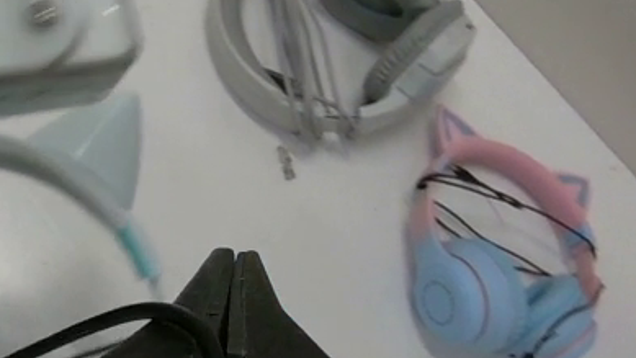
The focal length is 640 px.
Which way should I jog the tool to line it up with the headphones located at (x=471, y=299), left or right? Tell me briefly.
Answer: Going by the photo, right.
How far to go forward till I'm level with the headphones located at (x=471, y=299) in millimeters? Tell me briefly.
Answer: The headphones located at (x=471, y=299): 150 millimeters.
